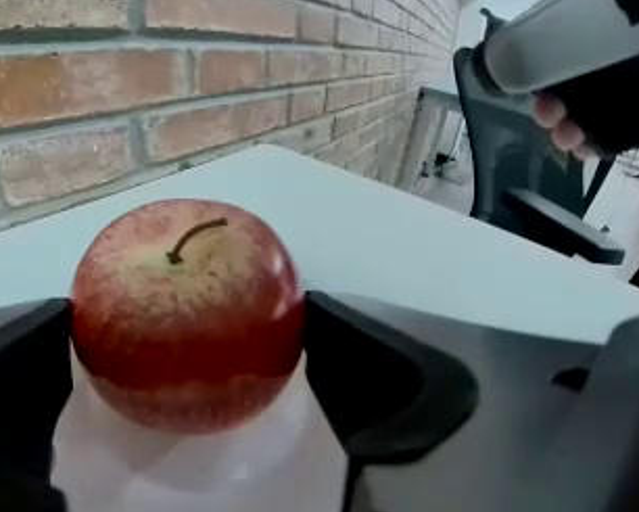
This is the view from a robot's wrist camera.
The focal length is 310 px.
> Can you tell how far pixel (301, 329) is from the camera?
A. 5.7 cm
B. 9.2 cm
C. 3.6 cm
B. 9.2 cm
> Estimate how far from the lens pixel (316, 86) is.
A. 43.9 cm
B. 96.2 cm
A. 43.9 cm
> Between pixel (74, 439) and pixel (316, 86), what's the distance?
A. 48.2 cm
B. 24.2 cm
A. 48.2 cm
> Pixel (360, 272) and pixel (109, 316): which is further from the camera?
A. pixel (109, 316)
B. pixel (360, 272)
B. pixel (360, 272)
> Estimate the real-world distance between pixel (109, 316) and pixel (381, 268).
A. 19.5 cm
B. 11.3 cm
A. 19.5 cm
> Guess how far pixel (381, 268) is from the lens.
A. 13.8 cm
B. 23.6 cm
B. 23.6 cm
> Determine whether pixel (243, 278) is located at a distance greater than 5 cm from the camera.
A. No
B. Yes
B. Yes
